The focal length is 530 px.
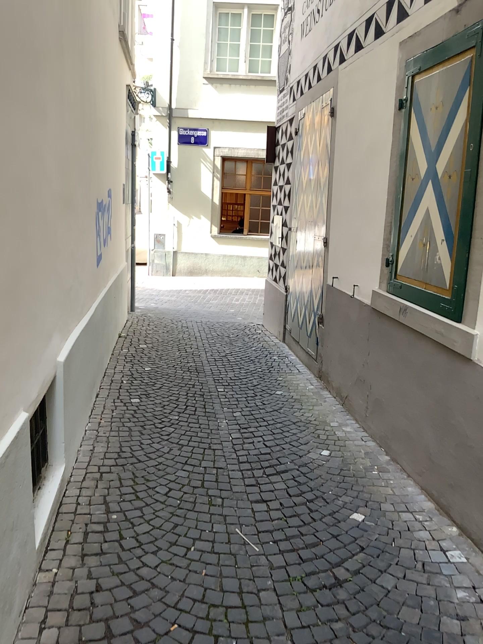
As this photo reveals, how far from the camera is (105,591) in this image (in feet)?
7.25

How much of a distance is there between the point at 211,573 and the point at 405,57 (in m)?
3.21

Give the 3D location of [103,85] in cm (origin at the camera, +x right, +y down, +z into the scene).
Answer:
(-120, -200, 465)

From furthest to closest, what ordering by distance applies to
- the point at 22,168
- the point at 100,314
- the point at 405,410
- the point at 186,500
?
the point at 100,314
the point at 405,410
the point at 186,500
the point at 22,168

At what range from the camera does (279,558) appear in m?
2.54

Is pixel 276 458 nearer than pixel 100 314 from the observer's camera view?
Yes

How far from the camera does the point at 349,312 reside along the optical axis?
14.4 feet

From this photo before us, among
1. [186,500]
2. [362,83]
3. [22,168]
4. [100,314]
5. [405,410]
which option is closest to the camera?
[22,168]

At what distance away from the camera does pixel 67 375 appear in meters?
3.06

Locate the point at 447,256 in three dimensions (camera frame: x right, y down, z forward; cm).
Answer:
(116, -33, 298)

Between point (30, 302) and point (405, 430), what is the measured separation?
94.6 inches

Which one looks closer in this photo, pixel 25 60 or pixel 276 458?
pixel 25 60

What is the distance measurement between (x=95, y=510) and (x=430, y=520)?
70.0 inches

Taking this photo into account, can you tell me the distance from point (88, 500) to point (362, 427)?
7.06 ft

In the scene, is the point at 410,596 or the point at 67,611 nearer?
the point at 67,611

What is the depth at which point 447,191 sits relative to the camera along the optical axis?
2959 mm

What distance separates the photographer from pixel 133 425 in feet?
12.9

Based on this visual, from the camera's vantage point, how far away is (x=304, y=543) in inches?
105

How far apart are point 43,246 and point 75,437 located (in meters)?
1.44

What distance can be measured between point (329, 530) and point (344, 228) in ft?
8.29

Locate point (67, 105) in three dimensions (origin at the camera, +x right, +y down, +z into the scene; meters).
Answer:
(-0.97, -1.18, 3.01)

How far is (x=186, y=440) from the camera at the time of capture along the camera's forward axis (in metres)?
3.79

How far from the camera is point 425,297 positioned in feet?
10.6
